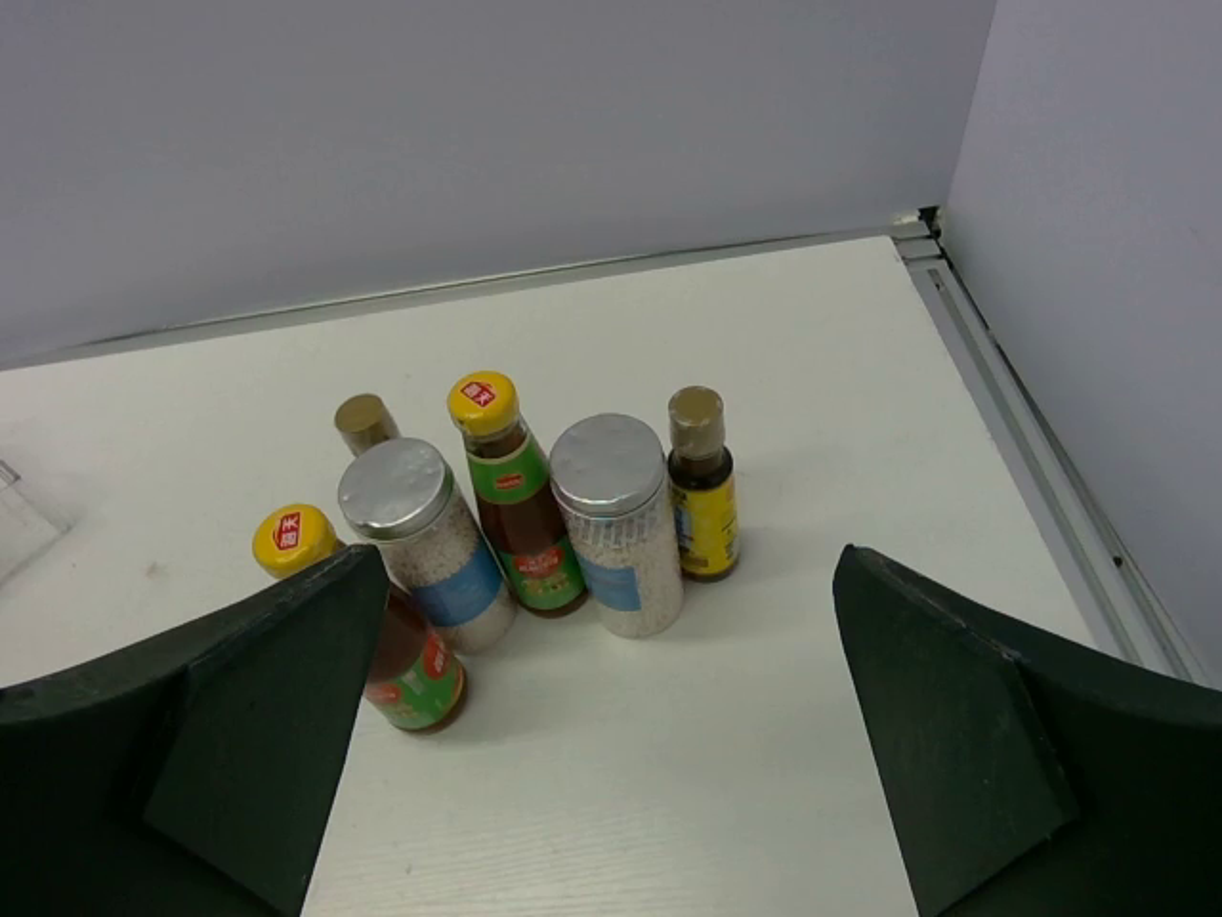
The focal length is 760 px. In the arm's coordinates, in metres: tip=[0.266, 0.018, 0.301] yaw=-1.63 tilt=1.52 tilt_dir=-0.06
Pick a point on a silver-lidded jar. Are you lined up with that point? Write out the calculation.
Silver-lidded jar: at (608, 463)
Going straight down, the gripper lands at: (689, 856)
Gap right in the image ≈ -0.022 m
Gap up in the image ≈ 0.148 m
Image right, in the arm's axes = (cos(yaw), sin(yaw)) = (cos(-1.63), sin(-1.63)) = (-0.059, -0.998)
Image up, in the arm's axes = (-sin(yaw), cos(yaw)) = (0.998, -0.059)
Move = gap right × image right + gap up × image up = -0.022 × (-0.059, -0.998) + 0.148 × (0.998, -0.059) = (0.149, 0.013) m
Target = tip + move = (0.266, 0.018) + (0.149, 0.013) = (0.415, 0.031) m
Length of the move = √(0.149² + 0.013²) = 0.150 m
Lined up (within 0.02 m)? 0.150 ≥ 0.02, so no
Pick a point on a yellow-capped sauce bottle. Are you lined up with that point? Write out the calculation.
Yellow-capped sauce bottle: at (701, 463)
Going straight down, the gripper lands at: (689, 856)
Gap right in the image ≈ 0.024 m
Gap up in the image ≈ 0.165 m
Image right, in the arm's axes = (cos(yaw), sin(yaw)) = (cos(-1.63), sin(-1.63)) = (-0.059, -0.998)
Image up, in the arm's axes = (-sin(yaw), cos(yaw)) = (0.998, -0.059)
Move = gap right × image right + gap up × image up = 0.024 × (-0.059, -0.998) + 0.165 × (0.998, -0.059) = (0.163, -0.034) m
Target = tip + move = (0.266, 0.018) + (0.163, -0.034) = (0.429, -0.016) m
Length of the move = √(0.163² + (-0.034)²) = 0.167 m
Lined up (within 0.02 m)? 0.167 ≥ 0.02, so no
